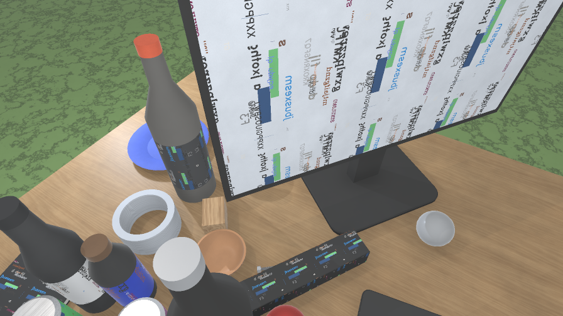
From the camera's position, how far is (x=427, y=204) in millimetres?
586

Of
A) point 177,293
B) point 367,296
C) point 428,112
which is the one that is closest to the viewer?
point 177,293

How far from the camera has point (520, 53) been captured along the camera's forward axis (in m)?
0.509

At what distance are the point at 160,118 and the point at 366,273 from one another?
1.271 feet

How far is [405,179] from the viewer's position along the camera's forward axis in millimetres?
616

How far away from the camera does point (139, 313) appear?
1.123ft

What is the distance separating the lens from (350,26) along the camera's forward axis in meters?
0.348

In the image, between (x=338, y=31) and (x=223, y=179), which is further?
(x=223, y=179)

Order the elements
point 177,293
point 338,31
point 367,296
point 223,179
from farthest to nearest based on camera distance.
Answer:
point 367,296 → point 223,179 → point 338,31 → point 177,293

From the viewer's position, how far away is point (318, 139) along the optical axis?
463 millimetres

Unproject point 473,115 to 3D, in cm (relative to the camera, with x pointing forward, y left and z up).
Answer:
(58.9, -35.0, 7.7)

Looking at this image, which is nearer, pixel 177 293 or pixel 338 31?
pixel 177 293

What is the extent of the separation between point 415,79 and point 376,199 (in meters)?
0.229

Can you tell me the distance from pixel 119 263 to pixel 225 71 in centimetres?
26.7

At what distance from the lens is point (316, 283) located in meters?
0.477

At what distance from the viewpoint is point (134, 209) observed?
0.559 meters

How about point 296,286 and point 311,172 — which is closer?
point 296,286

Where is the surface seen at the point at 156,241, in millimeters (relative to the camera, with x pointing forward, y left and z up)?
(510, 198, -133)

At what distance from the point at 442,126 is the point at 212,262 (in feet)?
1.497

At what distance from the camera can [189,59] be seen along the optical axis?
2067mm

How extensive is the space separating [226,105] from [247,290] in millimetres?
263

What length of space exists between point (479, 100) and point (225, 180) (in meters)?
0.455

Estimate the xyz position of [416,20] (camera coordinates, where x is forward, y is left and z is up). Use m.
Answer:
(0.378, -0.158, 0.162)
